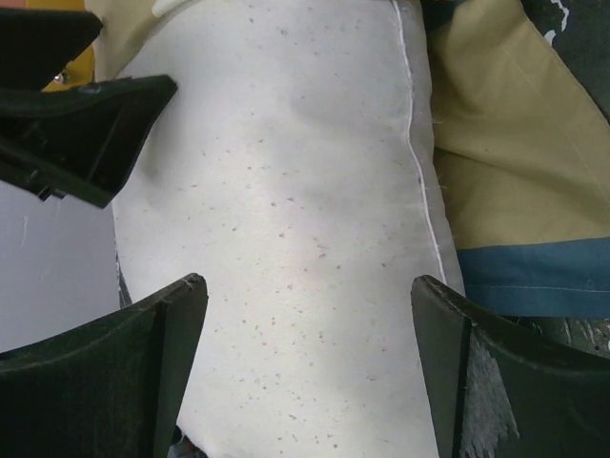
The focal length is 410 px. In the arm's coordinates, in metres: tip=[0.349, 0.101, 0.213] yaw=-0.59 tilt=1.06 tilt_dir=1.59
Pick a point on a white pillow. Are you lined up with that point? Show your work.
White pillow: at (278, 199)
Spot straight below the gripper: (511, 243)
Error right in the image ≈ -0.065 m
Error up in the image ≈ 0.030 m
Image right, in the arm's axes = (cos(yaw), sin(yaw)) = (cos(-0.59), sin(-0.59)) = (0.831, -0.556)
Image up, in the arm's axes = (-sin(yaw), cos(yaw)) = (0.556, 0.831)
Move = error right × image right + error up × image up = -0.065 × (0.831, -0.556) + 0.030 × (0.556, 0.831) = (-0.037, 0.061) m
New position = tip + move = (0.349, 0.101) + (-0.037, 0.061) = (0.312, 0.162) m
Length of the move = √((-0.037)² + 0.061²) = 0.071 m
Lined up (within 0.02 m)? 0.071 ≥ 0.02, so no
